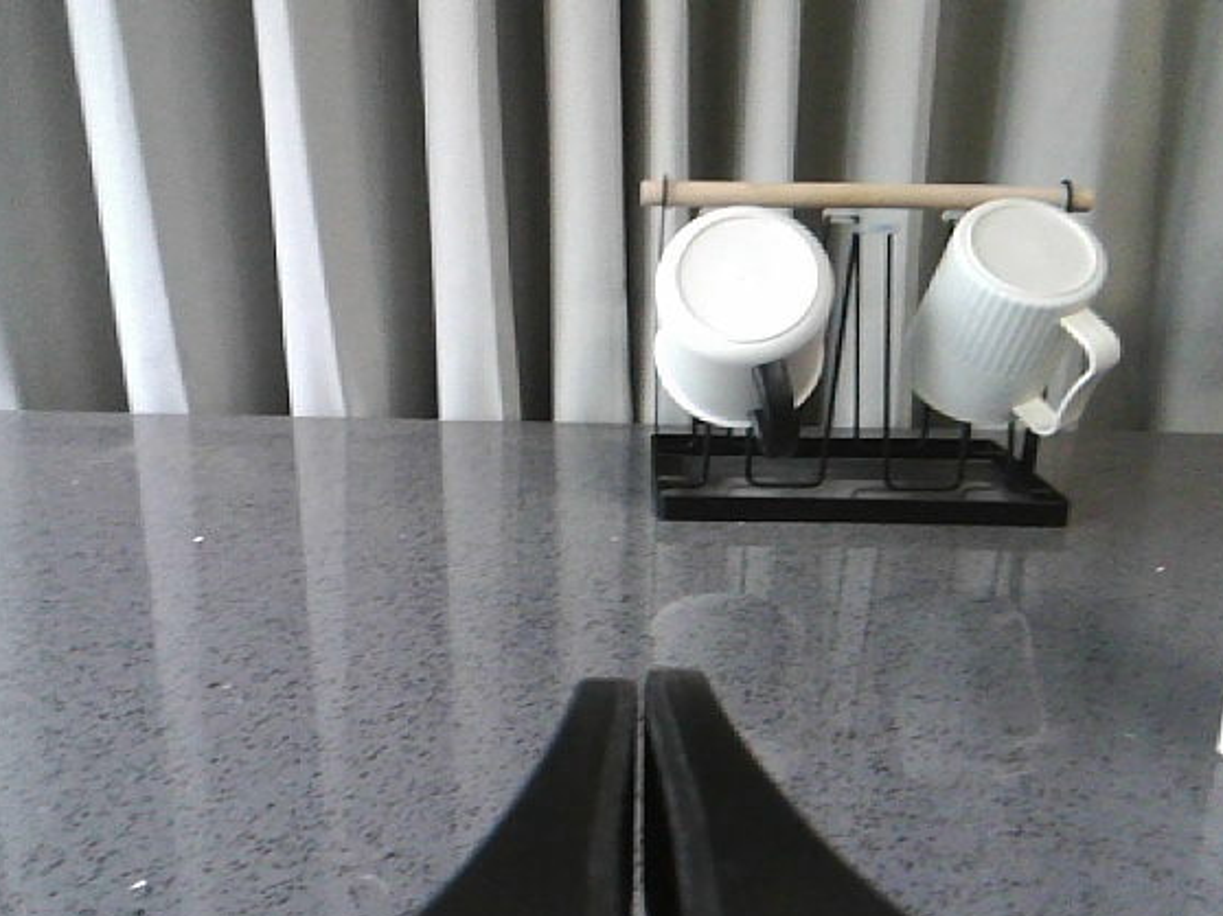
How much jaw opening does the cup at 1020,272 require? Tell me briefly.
About 97 mm across.
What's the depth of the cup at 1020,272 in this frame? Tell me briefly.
Depth: 519 mm.
